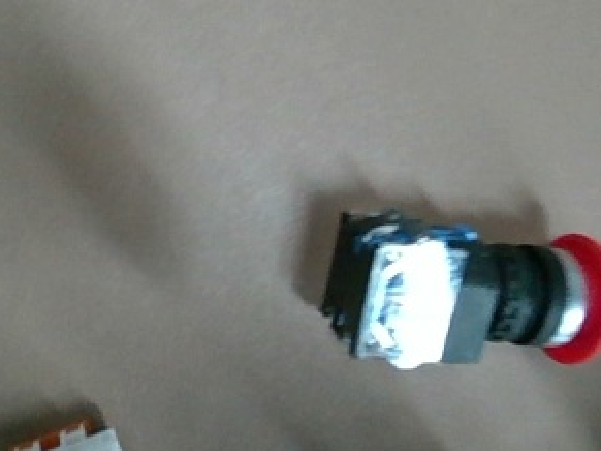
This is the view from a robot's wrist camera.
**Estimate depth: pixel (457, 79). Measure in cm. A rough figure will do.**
About 23 centimeters.

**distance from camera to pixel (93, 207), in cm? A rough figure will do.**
Roughly 20 centimeters.

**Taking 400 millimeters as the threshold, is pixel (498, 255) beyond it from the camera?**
nope

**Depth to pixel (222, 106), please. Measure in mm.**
Close to 205 millimeters.

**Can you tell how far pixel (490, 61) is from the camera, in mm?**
Its depth is about 228 millimeters.

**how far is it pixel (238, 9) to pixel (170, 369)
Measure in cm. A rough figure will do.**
Approximately 10 centimeters.

